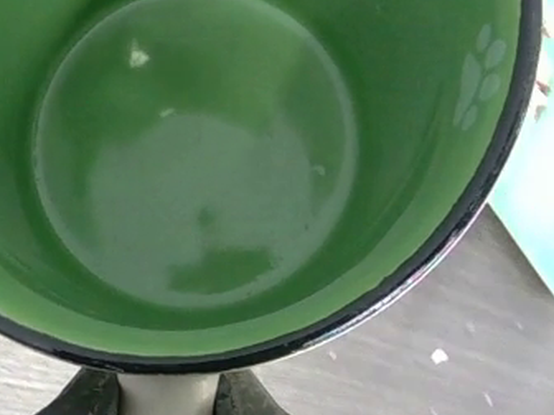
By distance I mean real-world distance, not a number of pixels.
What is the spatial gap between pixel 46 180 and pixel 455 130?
92 millimetres

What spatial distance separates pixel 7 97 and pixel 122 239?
0.040 m

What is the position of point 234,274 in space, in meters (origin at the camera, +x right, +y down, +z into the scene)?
(-0.010, 0.015, 0.158)

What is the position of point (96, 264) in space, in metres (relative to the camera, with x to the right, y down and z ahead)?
(-0.042, 0.013, 0.160)

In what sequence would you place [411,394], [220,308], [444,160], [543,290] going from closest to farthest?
1. [444,160]
2. [220,308]
3. [411,394]
4. [543,290]

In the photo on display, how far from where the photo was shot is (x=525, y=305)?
45.9cm

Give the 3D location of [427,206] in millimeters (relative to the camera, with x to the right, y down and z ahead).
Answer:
(22, 0, 110)

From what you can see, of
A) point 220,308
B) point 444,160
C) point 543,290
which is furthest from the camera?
point 543,290

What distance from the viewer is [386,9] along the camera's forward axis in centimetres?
13.7

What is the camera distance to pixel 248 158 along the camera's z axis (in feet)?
0.536

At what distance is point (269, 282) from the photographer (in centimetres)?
15.5

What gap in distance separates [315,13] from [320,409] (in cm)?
26.5

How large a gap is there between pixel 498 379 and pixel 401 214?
0.377 metres

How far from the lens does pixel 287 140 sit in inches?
6.41

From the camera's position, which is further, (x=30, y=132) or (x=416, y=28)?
(x=30, y=132)

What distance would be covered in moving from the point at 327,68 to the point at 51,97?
6.3cm

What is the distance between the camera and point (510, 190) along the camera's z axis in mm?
419

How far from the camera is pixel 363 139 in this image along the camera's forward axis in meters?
0.154

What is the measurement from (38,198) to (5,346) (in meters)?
0.133

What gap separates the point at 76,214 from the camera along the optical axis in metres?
0.161

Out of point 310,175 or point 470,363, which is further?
point 470,363

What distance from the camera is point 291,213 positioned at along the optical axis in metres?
0.159

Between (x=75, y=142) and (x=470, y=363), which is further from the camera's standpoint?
(x=470, y=363)
